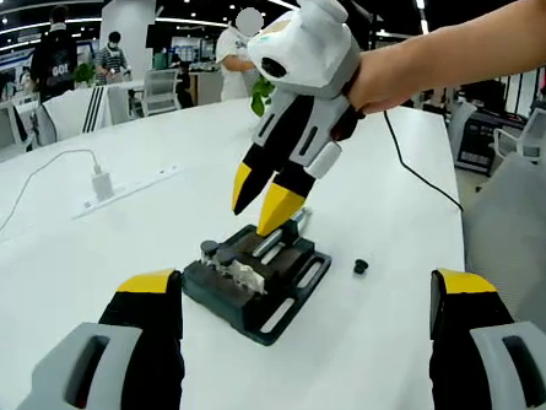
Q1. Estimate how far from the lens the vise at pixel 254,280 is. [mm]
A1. 249

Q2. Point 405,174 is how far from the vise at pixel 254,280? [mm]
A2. 517

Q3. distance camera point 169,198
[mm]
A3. 463

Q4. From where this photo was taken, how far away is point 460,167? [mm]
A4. 2359

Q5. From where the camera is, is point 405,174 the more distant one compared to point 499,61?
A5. Yes.

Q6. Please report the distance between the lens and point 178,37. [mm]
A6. 4957

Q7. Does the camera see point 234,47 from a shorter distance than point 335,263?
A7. No.

